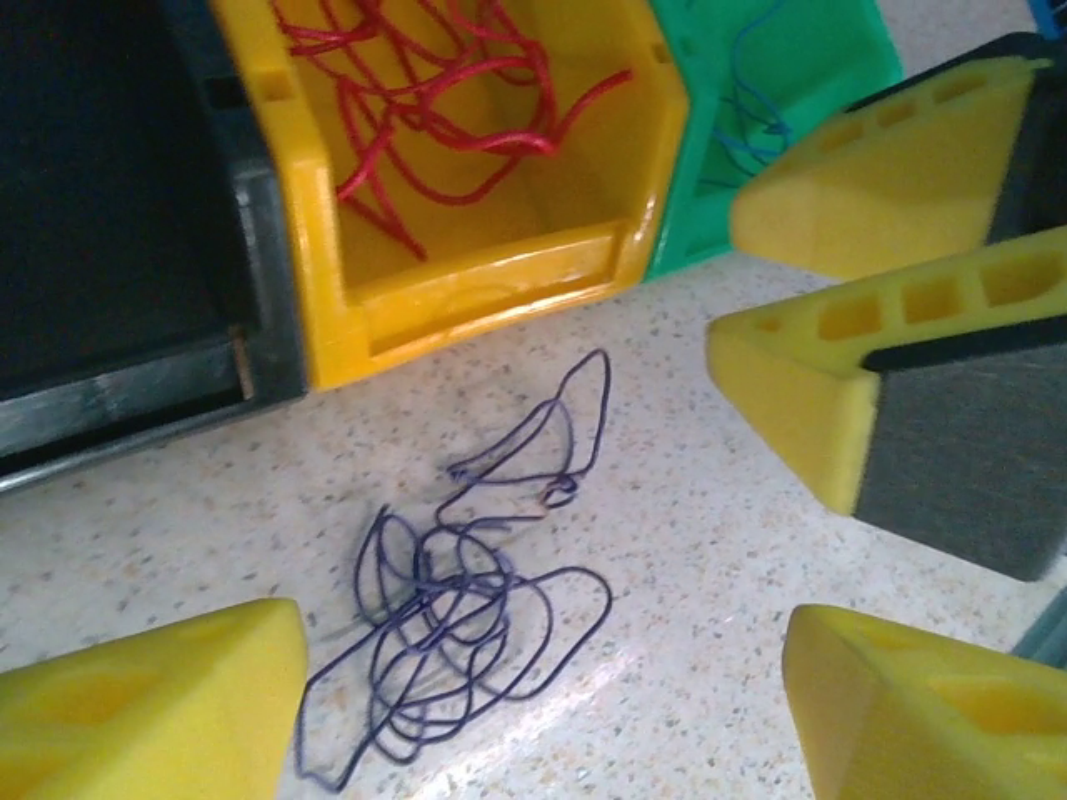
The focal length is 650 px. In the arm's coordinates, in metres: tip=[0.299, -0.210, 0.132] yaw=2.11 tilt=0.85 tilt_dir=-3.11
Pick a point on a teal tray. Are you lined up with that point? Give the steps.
Teal tray: at (821, 54)
Spot straight below the gripper: (351, 594)
Error right in the image ~ 0.159 m
Error up in the image ~ 0.210 m
Image right, in the arm's axes = (cos(yaw), sin(yaw)) = (cos(2.11), sin(2.11)) = (-0.513, 0.858)
Image up, in the arm's axes = (-sin(yaw), cos(yaw)) = (-0.858, -0.513)
Move = error right * image right + error up * image up = 0.159 * (-0.513, 0.858) + 0.210 * (-0.858, -0.513) = (-0.262, 0.029) m
Goal = tip + move = (0.299, -0.210) + (-0.262, 0.029) = (0.037, -0.181) m
Length of the move = sqrt((-0.262)**2 + 0.029**2) = 0.264 m
Lined up (within 0.02 m)? 0.264 >= 0.02, so no
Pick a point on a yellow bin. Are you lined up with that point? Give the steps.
Yellow bin: at (561, 237)
Spot straight below the gripper: (351, 594)
Error right in the image ~ 0.045 m
Error up in the image ~ 0.107 m
Image right, in the arm's axes = (cos(yaw), sin(yaw)) = (cos(2.11), sin(2.11)) = (-0.513, 0.858)
Image up, in the arm's axes = (-sin(yaw), cos(yaw)) = (-0.858, -0.513)
Move = error right * image right + error up * image up = 0.045 * (-0.513, 0.858) + 0.107 * (-0.858, -0.513) = (-0.115, -0.016) m
Goal = tip + move = (0.299, -0.210) + (-0.115, -0.016) = (0.184, -0.226) m
Length of the move = sqrt((-0.115)**2 + (-0.016)**2) = 0.116 m
Lined up (within 0.02 m)? 0.116 >= 0.02, so no
